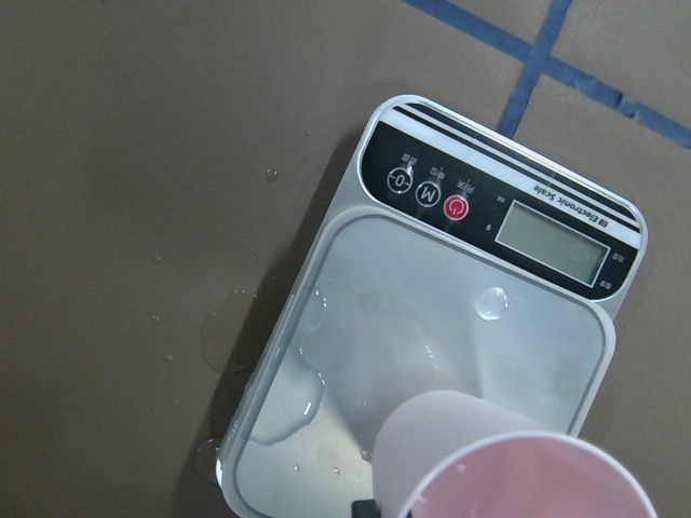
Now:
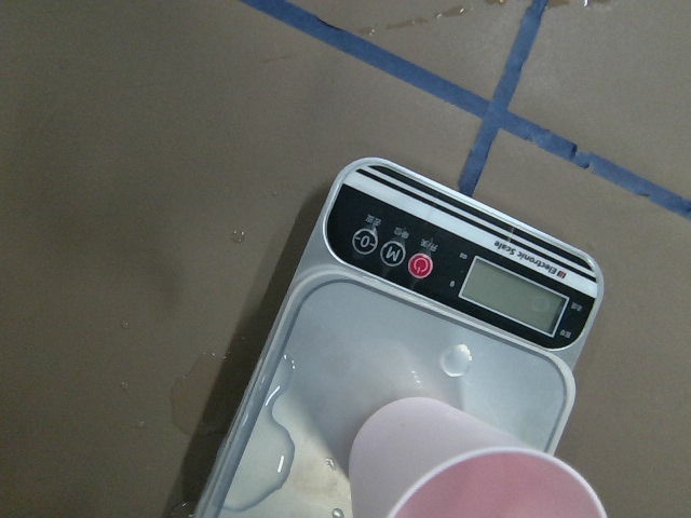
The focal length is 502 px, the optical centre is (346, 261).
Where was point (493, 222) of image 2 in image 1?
[533, 166]
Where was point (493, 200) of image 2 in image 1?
[533, 147]
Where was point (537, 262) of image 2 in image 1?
[577, 209]
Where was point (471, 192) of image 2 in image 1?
[511, 136]
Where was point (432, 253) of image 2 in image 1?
[468, 195]
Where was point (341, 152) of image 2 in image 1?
[378, 92]
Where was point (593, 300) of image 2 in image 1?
[636, 251]
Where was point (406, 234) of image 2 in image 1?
[442, 175]
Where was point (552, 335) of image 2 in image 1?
[591, 285]
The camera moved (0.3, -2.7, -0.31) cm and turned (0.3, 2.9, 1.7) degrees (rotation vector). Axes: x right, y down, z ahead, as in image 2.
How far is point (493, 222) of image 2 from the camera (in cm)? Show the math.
Match in image 1: (533, 166)
Lens distortion: small
Without the rotation = (533, 166) rotated by (-0.3, -2.9, -1.7) degrees = (502, 165)
Shift in y = 165 - 222 = -57 px
Pixels from centre = 165 - 261 = -96 px
Depth = (focal length * move down - pixels from centre * move ahead) / shift = (502 * (-2.7) - (-96) * (-0.31)) / (-57) = (-1355.4 - 29.76) / (-57) = -1385.16 / (-57) = 24.3 cm
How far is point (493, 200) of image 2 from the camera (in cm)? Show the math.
Match in image 1: (533, 147)
Lens distortion: small
Without the rotation = (533, 147) rotated by (-0.3, -2.9, -1.7) degrees = (501, 147)
Shift in y = 147 - 200 = -53 px
Pixels from centre = 147 - 261 = -114 px
Depth = (focal length * move down - pixels from centre * move ahead) / shift = (502 * (-2.7) - (-114) * (-0.31)) / (-53) = (-1355.4 - 35.34) / (-53) = -1390.74 / (-53) = 26.2 cm
